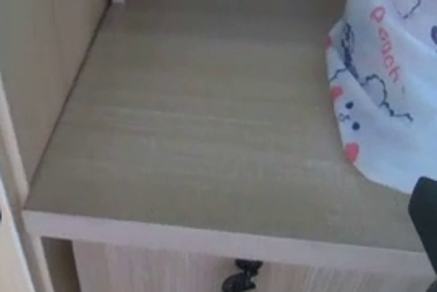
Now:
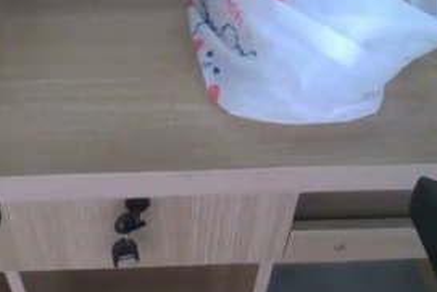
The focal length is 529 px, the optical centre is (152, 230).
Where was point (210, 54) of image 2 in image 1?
[349, 105]
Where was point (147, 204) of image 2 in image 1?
[258, 266]
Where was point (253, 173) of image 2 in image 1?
[390, 253]
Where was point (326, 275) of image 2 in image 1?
out of view
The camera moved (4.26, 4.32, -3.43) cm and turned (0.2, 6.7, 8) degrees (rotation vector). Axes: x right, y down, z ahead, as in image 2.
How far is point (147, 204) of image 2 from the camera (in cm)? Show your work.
Same point in image 1: (258, 266)
Lens distortion: small
Corrected for the turn = (258, 266) rotated by (-0.2, -6.7, -8) degrees = (199, 257)
Disparity in y = 257 − 204 = 53 px
Pixels from centre = 257 − 230 = 27 px
Depth = (focal length × move down − pixels from centre × move ahead) ÷ disparity = (529 × 4.32 − 27 × (-3.43)) ÷ 53 = (2285.28 − (-92.61)) ÷ 53 = 2377.89 ÷ 53 = 44.9 cm
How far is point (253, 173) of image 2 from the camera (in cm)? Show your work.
Same point in image 1: (390, 253)
Lens distortion: small
Corrected for the turn = (390, 253) rotated by (-0.2, -6.7, -8) degrees = (320, 226)
Disparity in x = 320 − 253 = 67 px
Pixels from centre = 320 − 152 = 168 px
Depth = (focal length × move right − pixels from centre × move ahead) ÷ disparity = (529 × 4.26 − 168 × (-3.43)) ÷ 67 = (2253.54 − (-576.24)) ÷ 67 = 2829.78 ÷ 67 = 42.2 cm
